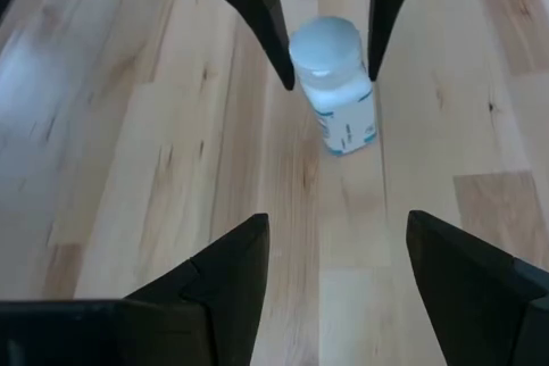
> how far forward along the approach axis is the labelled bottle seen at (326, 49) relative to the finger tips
11.0 centimeters
